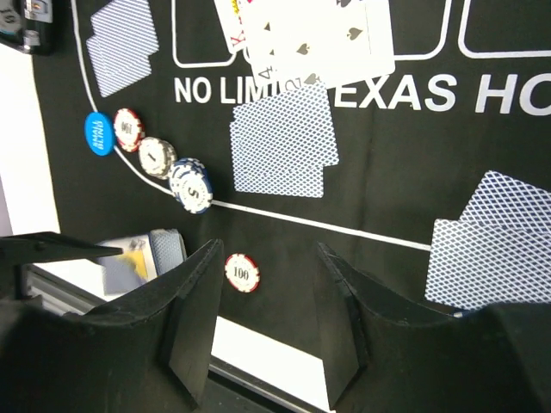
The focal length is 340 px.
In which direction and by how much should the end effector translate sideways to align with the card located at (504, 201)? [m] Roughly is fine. Right 0.15 meters.
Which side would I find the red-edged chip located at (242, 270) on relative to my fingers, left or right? Left.
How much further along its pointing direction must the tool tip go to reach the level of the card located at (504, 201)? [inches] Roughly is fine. Roughly 2 inches.
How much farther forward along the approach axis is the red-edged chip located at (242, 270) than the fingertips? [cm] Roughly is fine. Roughly 8 centimeters.
